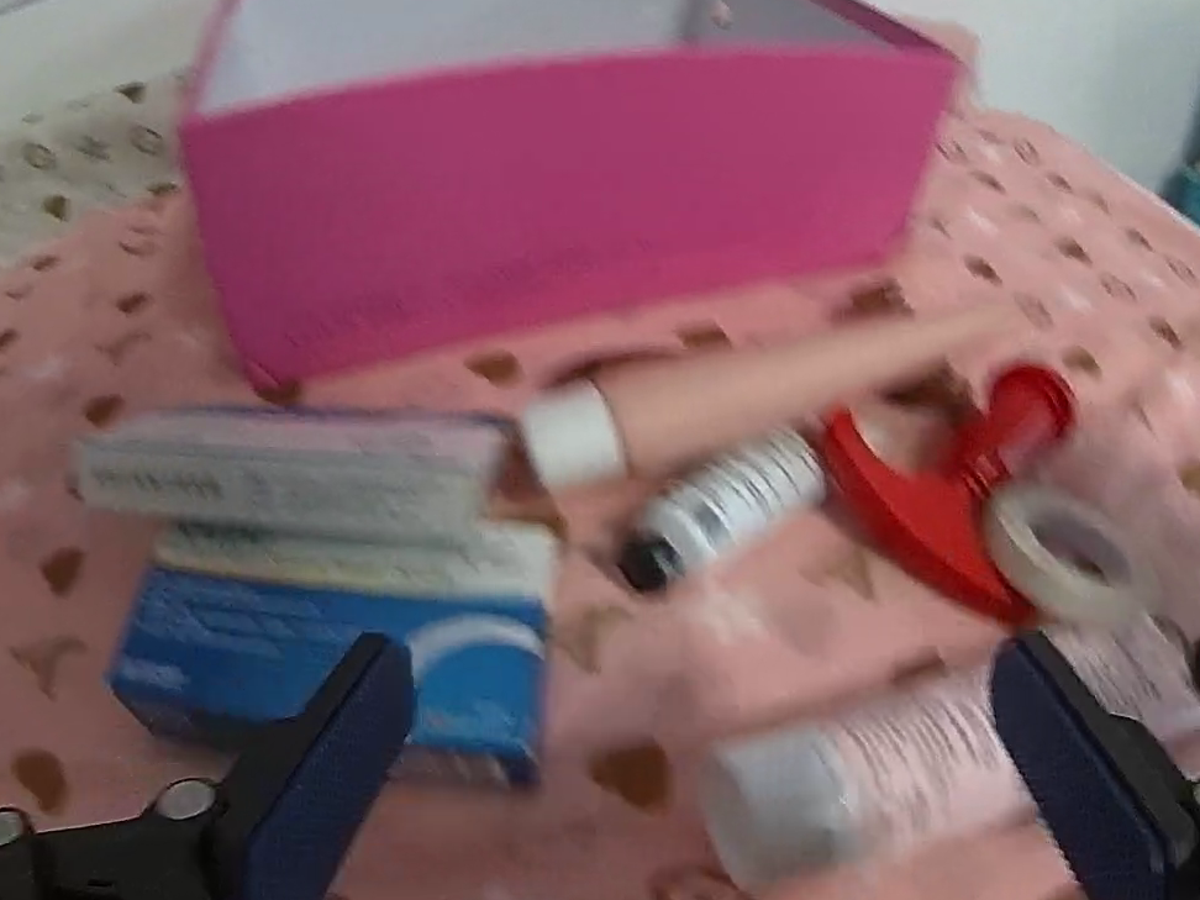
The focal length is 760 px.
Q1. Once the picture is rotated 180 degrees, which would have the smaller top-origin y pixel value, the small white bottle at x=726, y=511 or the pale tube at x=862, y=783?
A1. The pale tube.

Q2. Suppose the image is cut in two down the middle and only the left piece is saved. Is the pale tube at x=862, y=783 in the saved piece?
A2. No.

